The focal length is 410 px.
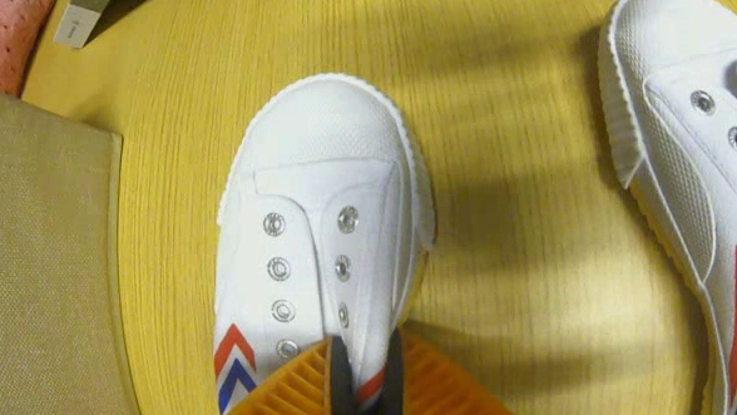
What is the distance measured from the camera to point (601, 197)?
0.15m

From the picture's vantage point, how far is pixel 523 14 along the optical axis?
0.18m

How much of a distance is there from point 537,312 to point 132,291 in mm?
245

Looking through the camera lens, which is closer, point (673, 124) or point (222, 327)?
point (673, 124)

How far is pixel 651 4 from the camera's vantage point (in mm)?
109

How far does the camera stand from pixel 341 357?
0.13 metres

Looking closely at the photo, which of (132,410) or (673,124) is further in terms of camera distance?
(132,410)

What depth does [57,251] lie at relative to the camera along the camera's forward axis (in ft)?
0.66

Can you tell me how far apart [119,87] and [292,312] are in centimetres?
28.7

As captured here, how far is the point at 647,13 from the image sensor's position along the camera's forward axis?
110 millimetres

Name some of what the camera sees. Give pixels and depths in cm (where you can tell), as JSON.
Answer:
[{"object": "white canvas shoe", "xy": [324, 216], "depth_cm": 14.3}, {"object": "watermelon-slice toy", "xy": [1, 33]}]

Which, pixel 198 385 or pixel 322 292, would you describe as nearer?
pixel 322 292

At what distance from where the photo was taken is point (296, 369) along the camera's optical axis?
0.389ft

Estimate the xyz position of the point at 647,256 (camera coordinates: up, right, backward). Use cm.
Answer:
(-2.6, 11.6, -14.3)

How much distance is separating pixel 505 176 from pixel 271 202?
0.10 metres

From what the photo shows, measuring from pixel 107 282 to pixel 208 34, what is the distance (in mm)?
214

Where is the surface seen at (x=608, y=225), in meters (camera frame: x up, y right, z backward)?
(-0.010, 0.100, -0.152)

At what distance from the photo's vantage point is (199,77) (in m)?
0.25
